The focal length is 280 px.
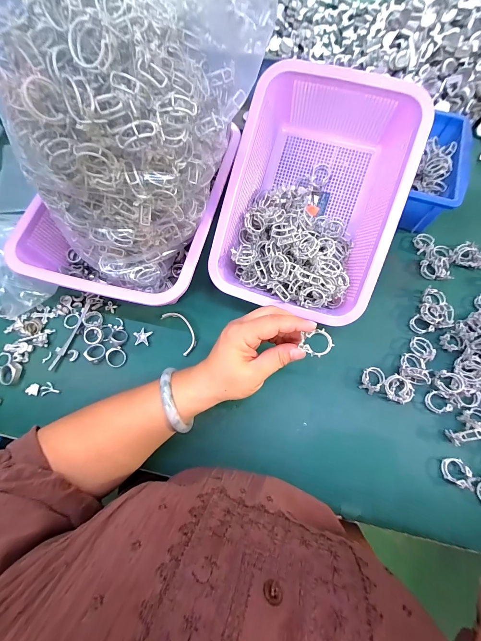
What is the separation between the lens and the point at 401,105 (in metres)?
0.306

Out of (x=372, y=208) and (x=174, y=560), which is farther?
(x=372, y=208)

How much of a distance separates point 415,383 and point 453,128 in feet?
1.289

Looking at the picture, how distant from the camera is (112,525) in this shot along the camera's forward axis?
0.673 feet

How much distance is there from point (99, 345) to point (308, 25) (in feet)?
2.426

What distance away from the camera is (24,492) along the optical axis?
0.712 ft

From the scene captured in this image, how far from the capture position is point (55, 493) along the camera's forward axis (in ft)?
0.743

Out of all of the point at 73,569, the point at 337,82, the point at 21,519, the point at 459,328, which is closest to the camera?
the point at 73,569

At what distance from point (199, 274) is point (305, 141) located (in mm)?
233

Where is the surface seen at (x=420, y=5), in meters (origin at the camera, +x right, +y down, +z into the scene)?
(0.326, -0.571, 0.503)

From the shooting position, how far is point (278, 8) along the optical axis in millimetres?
532

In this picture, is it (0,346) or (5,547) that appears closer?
(5,547)

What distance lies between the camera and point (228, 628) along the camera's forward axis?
0.160 meters

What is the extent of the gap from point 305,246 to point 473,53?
19.61 inches

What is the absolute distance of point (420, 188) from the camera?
0.405 m

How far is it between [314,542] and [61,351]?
349 millimetres

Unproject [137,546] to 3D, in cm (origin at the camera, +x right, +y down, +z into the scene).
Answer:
(-6.9, 15.0, 18.4)

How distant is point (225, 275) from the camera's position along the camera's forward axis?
14.19 inches

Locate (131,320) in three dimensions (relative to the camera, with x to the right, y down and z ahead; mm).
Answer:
(-148, 0, 378)

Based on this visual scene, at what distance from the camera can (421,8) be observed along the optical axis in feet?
1.636

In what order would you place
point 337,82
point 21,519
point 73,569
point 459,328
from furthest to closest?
point 459,328 > point 337,82 > point 21,519 > point 73,569

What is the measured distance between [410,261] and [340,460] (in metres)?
0.298

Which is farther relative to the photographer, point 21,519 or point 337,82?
point 337,82
